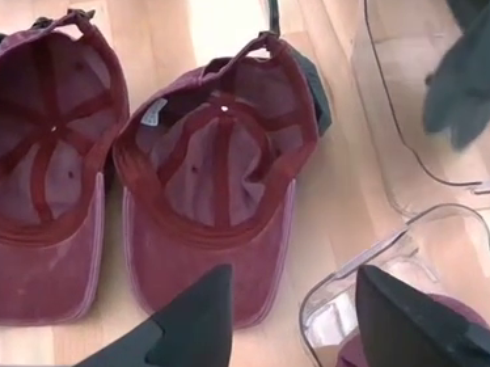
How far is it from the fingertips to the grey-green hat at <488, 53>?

About 28.8 cm.

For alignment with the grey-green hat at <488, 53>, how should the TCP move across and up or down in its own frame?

Right 15.8 cm / up 6.2 cm.

